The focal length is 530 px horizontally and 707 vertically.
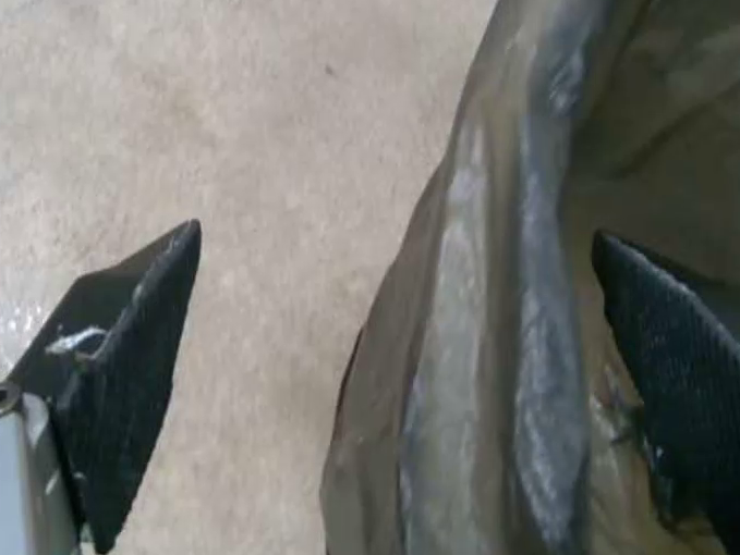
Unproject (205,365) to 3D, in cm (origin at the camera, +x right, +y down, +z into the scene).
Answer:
(-8.8, 3.6, 28.4)

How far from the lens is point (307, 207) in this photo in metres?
0.325

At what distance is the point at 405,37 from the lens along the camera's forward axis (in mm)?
378

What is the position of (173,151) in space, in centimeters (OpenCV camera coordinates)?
(-11.6, -5.6, 31.0)

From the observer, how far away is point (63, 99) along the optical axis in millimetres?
300

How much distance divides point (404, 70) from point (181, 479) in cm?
24.3

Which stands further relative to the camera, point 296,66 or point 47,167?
point 296,66

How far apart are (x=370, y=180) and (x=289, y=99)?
6.5 cm

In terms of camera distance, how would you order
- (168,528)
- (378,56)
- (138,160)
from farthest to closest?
(378,56), (138,160), (168,528)

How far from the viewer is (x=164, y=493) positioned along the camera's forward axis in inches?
10.41

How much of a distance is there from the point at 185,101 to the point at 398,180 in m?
0.138

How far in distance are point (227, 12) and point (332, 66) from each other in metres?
0.074

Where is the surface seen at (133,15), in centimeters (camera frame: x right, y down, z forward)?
(-14.9, -12.4, 32.5)

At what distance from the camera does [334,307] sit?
0.314 metres

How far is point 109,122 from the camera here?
0.997ft

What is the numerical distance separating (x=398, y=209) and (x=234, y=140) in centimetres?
10.7

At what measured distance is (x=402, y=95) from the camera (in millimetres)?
366

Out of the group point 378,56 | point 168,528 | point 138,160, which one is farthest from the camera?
point 378,56

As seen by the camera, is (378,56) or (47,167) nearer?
(47,167)

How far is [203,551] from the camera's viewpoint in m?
0.262

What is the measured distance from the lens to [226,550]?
26.5 cm

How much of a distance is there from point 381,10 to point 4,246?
264 mm

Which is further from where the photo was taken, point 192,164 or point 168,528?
point 192,164
